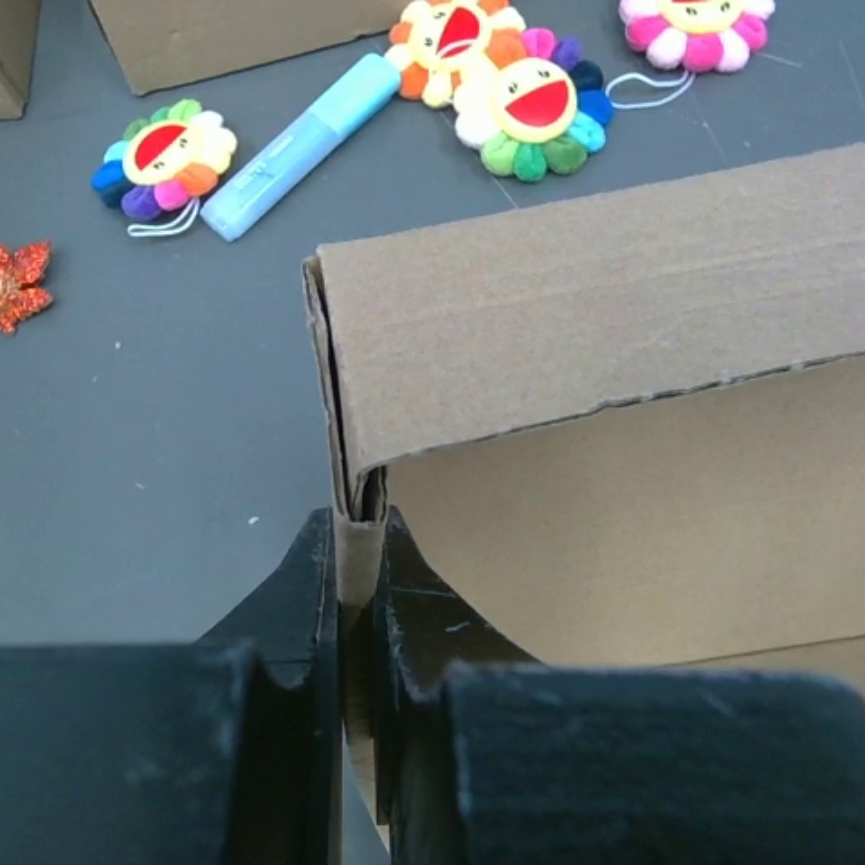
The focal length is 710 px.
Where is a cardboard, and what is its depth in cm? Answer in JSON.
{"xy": [168, 44], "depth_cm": 34.8}
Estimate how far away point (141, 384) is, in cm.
31.1
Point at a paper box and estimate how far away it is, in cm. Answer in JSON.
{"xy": [700, 364], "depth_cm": 10.0}
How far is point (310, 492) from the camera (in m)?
0.28
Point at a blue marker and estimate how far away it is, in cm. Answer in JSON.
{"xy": [355, 98], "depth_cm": 33.4}
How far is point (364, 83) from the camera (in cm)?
33.5
